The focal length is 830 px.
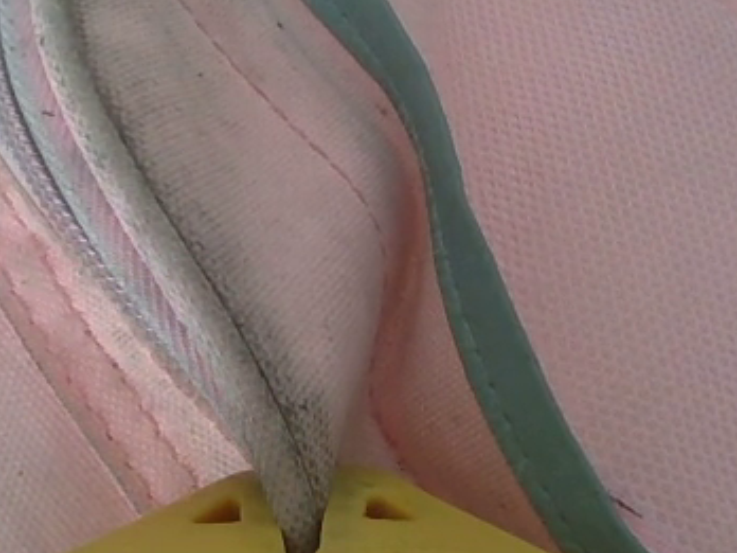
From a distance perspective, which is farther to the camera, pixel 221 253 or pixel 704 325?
pixel 704 325

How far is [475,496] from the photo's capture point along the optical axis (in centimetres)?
12.1

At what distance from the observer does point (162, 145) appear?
0.094m

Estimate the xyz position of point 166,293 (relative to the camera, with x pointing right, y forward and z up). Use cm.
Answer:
(-2.0, 8.3, -0.2)

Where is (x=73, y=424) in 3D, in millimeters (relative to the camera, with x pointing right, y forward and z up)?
(-36, 99, -18)

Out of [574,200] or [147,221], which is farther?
[574,200]

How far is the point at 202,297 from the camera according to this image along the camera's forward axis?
0.274ft

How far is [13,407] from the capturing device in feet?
0.331

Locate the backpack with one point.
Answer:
[630,132]

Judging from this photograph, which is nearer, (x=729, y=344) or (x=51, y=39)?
(x=51, y=39)

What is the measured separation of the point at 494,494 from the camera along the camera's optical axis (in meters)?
0.122

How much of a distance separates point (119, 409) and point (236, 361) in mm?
22

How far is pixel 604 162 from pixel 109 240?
10.2 centimetres

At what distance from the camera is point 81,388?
0.099m

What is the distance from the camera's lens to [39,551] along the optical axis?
94 mm

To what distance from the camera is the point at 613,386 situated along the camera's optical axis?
0.473 ft
